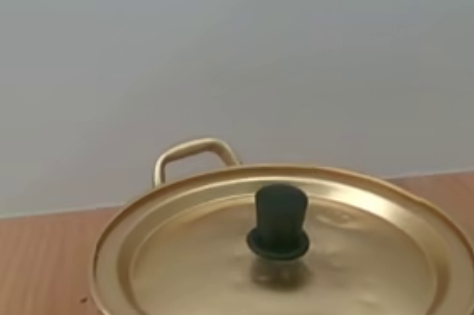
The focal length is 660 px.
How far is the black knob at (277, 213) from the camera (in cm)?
28.7
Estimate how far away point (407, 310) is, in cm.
25.6
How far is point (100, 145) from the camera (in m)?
0.48
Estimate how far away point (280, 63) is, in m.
0.46
